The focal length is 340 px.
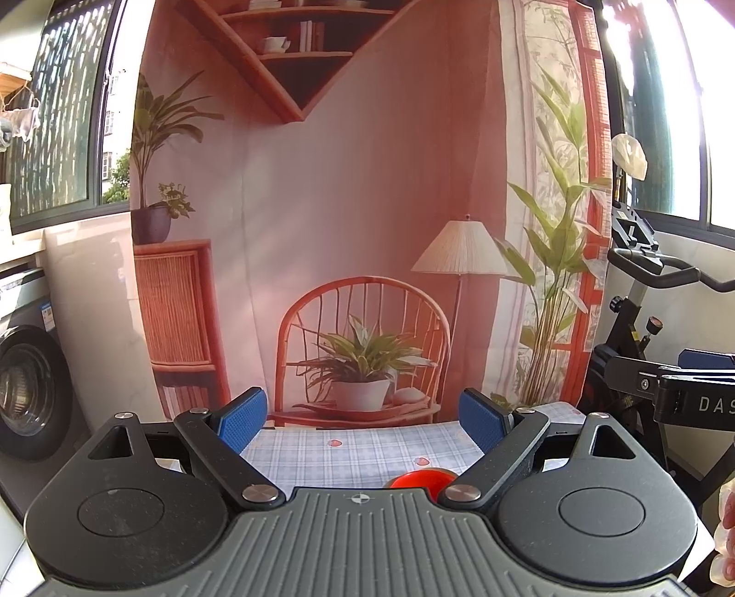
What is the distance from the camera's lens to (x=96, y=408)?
3.751 ft

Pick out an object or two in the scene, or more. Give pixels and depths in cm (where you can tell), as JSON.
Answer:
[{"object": "checked blue cloth", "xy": [348, 455], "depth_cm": 64.4}, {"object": "exercise bike", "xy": [652, 322], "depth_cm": 72.7}, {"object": "washing machine", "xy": [27, 390]}, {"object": "red bowl", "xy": [420, 479], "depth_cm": 52.8}]

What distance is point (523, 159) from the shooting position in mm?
692

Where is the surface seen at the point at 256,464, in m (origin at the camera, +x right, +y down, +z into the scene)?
(-0.202, 0.299, 0.602)

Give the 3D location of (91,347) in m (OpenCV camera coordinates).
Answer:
(-1.084, 0.148, 1.067)

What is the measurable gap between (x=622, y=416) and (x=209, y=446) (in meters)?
1.17

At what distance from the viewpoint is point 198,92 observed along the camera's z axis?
56.7 cm

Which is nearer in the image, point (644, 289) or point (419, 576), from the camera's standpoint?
point (419, 576)

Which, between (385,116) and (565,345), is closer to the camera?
(385,116)

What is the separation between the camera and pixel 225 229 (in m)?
0.67

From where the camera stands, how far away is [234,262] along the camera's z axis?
69.0cm

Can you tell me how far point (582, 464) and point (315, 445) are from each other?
0.67 m

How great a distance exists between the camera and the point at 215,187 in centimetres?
63.7

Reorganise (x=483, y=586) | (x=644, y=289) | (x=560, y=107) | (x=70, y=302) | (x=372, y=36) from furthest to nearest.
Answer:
(x=70, y=302), (x=644, y=289), (x=560, y=107), (x=372, y=36), (x=483, y=586)

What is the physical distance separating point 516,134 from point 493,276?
13.88 inches

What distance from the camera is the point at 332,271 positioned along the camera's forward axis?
0.72m

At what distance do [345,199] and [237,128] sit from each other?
27.9cm

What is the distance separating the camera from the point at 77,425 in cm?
105.0
